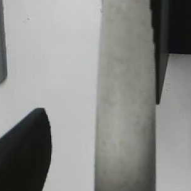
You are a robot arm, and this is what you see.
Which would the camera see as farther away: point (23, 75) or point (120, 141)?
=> Point (23, 75).
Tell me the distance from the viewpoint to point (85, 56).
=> 9.3 in.
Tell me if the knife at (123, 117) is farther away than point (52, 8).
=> No.
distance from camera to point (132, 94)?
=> 3.4 in.
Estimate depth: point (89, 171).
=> 10.5 in.
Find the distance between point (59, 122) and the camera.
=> 10.2 in.
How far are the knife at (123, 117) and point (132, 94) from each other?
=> 0.3 in.
